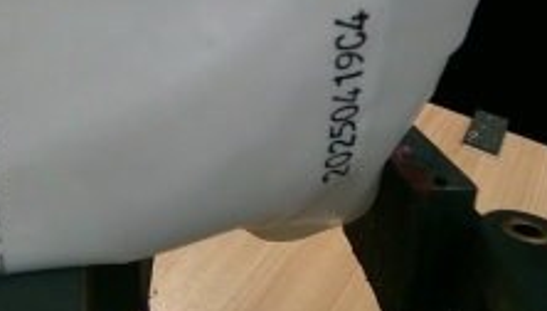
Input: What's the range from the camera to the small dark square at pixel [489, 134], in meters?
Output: 0.355
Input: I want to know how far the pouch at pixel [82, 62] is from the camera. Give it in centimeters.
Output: 5.6
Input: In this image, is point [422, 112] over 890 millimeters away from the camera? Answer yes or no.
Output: no
